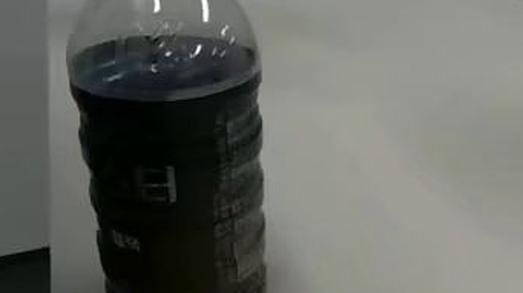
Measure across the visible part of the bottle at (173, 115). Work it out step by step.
Real size ≈ 6.2 cm
Edge pixels: (80, 118), (258, 113)
Size in the image = √((258 - 80)² + (118 - 113)²) = 178 px
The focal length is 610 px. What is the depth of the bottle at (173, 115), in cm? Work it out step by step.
Distance = focal length · real size / size in the image = 610 · 6.2 / 178 = 21.2 cm
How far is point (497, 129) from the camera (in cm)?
46.5
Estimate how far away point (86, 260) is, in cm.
30.0
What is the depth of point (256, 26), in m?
0.660
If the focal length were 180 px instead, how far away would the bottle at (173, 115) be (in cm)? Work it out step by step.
Distance = focal length · real size / size in the image = 180 · 6.2 / 178 = 6.3 cm
